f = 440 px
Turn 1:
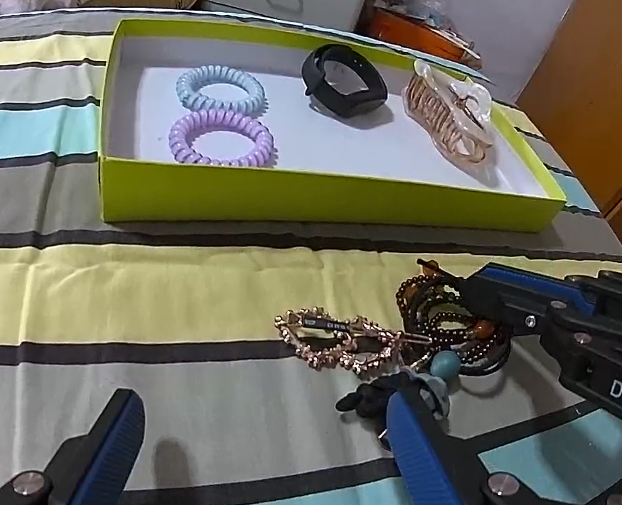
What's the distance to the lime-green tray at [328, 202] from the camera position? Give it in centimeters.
19.5 centimeters or so.
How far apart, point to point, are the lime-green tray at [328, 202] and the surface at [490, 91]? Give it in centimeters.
It comes to 34.6 centimeters.
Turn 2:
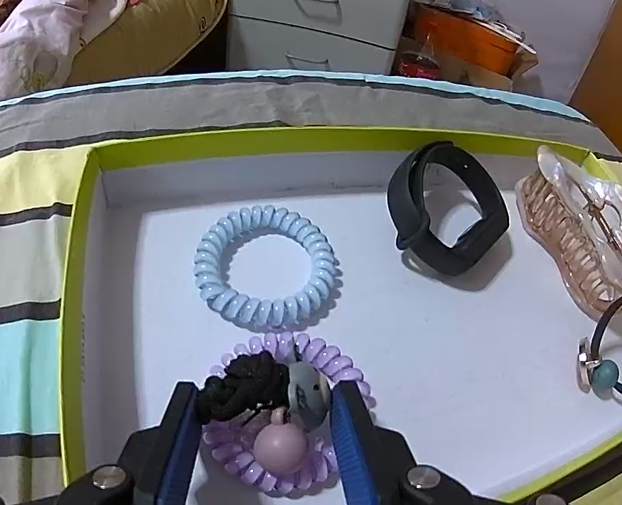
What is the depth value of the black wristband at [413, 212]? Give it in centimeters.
Maybe 16.6 centimeters.
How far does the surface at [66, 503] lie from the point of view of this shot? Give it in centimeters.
It's 5.9 centimeters away.
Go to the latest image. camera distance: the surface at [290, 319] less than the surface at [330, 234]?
Yep
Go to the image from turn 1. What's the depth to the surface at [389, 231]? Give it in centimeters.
Close to 22.3 centimeters.
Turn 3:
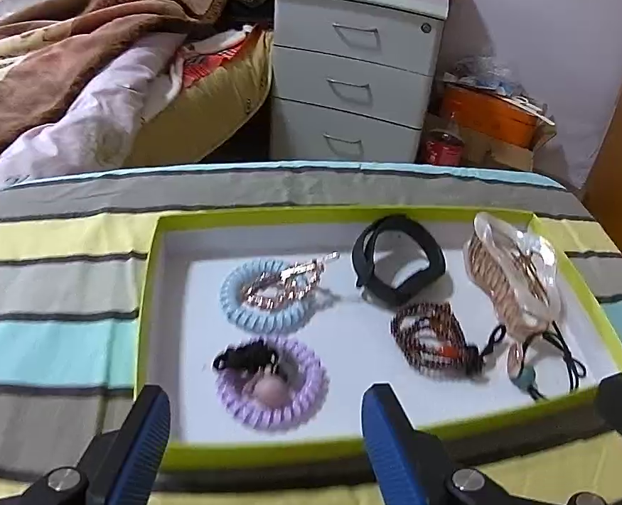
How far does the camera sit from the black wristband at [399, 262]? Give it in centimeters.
The camera is 29.6 centimeters from the black wristband at [399, 262].
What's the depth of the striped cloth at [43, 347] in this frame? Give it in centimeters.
It's 21.2 centimeters away.
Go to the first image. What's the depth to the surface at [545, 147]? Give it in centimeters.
The surface at [545, 147] sits about 39.3 centimeters away.
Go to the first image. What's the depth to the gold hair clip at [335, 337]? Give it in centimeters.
The depth is 17.1 centimeters.
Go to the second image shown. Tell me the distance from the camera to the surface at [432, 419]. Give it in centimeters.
The surface at [432, 419] sits about 14.0 centimeters away.
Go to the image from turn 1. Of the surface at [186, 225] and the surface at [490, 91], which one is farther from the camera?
The surface at [490, 91], I'd say.
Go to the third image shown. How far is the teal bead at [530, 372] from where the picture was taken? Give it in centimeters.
Around 22.5 centimeters.
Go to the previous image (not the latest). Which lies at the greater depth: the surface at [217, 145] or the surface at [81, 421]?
Looks like the surface at [217, 145].
